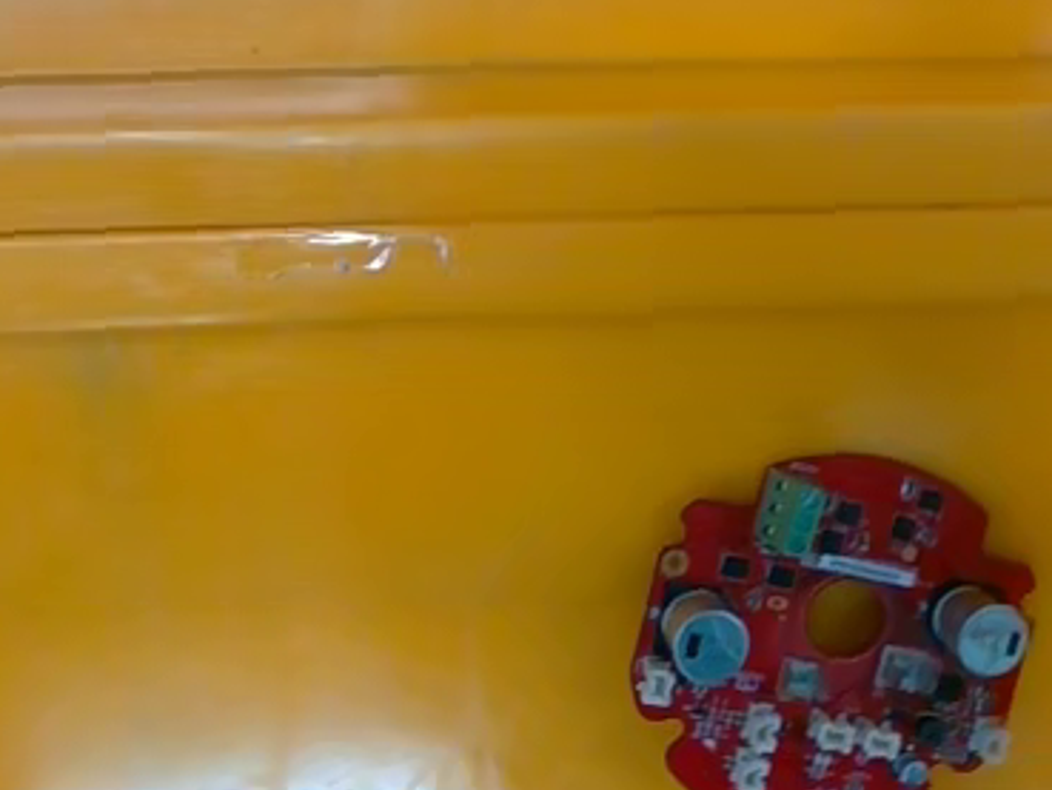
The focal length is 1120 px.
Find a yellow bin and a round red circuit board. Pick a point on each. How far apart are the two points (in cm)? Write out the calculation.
Yellow bin: at (443, 183), depth ≈ 16.3 cm
Round red circuit board: at (776, 691), depth ≈ 25.2 cm
Gap across the image ≈ 11.7 cm
Depth gap = 25.2 − 16.3 = 8.9 cm
Total distance = √(gap across the image² + depth gap²) = √(11.7² + 8.9²) = 14.7 cm
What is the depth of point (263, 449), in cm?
24.0
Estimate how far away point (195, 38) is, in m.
0.215
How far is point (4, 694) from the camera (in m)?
0.254
